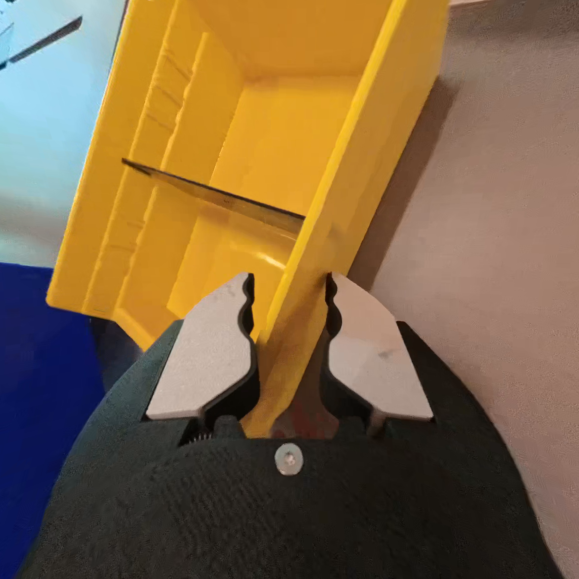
Roughly how far is the surface at <137, 77> from the surface at <566, 387> in the actual scene? Use centimetres.
33.8 cm
How far does the camera sit from the surface at <95, 339>? Use centimetres.
34.0 cm
Estimate depth: the surface at <137, 77>. Use centimetres.
18.6 cm
Is the surface at <425, 479> less than 10 cm from the camera?
yes
Depth-wise, which is further back, the surface at <407, 185> or the surface at <566, 387>?
the surface at <407, 185>
Need to know the nearer one: the surface at <38, 360> or the surface at <16, 489>.
the surface at <16, 489>
how far the surface at <425, 479> from the surface at <16, 489>
Use centimetres.
29.7 cm
